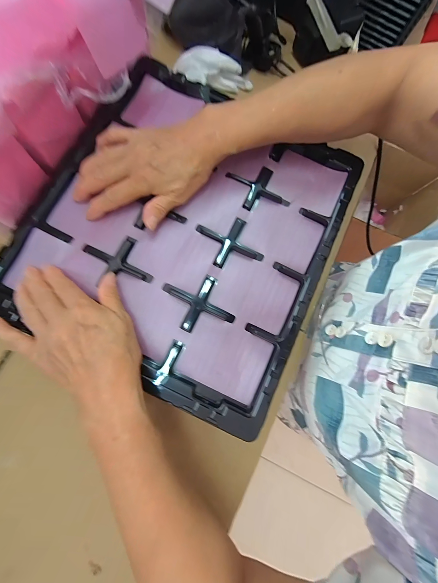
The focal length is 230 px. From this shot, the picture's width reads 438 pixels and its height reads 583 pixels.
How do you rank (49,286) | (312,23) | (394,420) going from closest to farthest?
(394,420) → (49,286) → (312,23)

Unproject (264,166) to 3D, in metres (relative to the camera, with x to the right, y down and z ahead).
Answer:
(0.059, -0.163, 0.299)

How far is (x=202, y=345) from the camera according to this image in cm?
26.7

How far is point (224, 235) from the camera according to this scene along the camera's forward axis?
0.28 meters

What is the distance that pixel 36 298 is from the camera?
0.24m

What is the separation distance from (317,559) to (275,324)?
3.374 ft

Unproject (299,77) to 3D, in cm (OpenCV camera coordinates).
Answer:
(8.2, -22.0, 23.1)

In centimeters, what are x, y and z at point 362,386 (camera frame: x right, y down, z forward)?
(12.5, 8.2, 20.4)

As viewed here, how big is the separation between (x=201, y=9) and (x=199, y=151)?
10.43 inches

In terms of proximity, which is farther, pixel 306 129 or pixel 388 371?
pixel 306 129

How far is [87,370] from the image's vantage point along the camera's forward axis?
0.21 metres

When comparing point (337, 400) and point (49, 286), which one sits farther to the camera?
point (49, 286)

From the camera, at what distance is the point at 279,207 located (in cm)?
29.6

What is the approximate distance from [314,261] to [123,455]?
0.883 feet

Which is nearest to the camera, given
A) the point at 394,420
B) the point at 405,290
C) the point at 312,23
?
the point at 394,420

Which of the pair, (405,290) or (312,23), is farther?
(312,23)

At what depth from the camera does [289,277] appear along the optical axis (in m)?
0.28

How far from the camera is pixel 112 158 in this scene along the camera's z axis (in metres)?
0.25

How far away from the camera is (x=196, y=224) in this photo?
0.936 ft

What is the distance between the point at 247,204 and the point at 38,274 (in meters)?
0.25

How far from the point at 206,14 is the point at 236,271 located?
0.38 meters

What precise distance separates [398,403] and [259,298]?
15.5cm

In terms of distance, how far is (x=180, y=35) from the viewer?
1.144 ft
